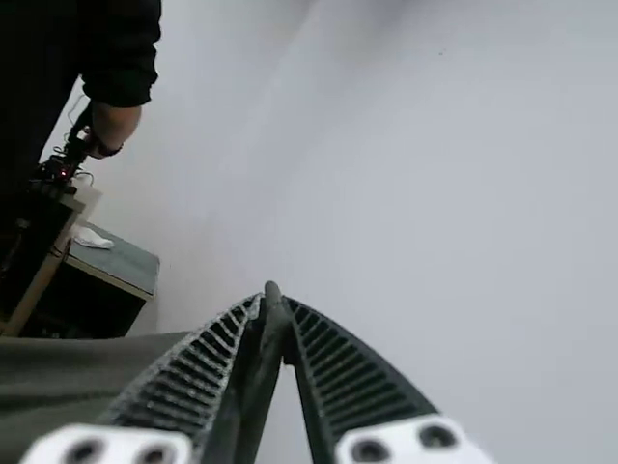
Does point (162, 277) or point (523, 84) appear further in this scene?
point (162, 277)

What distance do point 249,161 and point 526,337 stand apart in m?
1.10

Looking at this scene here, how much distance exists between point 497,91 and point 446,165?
0.15 metres

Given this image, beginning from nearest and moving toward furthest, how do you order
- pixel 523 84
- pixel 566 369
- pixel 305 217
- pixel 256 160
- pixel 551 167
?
pixel 566 369, pixel 551 167, pixel 523 84, pixel 305 217, pixel 256 160

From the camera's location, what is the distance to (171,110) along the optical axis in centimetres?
159.2

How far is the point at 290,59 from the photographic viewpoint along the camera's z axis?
60.63 inches

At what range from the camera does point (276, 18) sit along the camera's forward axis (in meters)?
1.56

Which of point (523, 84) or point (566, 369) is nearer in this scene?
point (566, 369)

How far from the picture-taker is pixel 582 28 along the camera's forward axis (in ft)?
2.24

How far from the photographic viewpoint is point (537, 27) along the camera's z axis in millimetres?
761

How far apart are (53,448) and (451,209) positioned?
753 mm

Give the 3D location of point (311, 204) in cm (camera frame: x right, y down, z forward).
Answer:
(2.0, -5.7, 113.3)

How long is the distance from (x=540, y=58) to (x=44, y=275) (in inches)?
43.34

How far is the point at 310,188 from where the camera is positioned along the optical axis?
3.818 feet

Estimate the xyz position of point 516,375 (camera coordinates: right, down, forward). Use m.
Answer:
(0.271, 0.190, 0.560)

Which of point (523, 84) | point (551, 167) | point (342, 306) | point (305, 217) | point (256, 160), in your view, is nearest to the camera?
point (551, 167)

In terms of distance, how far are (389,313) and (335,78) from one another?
790 millimetres

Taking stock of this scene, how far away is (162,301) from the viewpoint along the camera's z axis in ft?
5.11

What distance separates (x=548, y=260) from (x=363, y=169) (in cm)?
49.8

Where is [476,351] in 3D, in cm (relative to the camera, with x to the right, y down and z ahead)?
(24.2, 17.5, 61.6)

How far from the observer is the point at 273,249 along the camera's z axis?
1.19 meters

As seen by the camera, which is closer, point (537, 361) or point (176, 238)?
point (537, 361)

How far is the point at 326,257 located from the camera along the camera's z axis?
39.13 inches
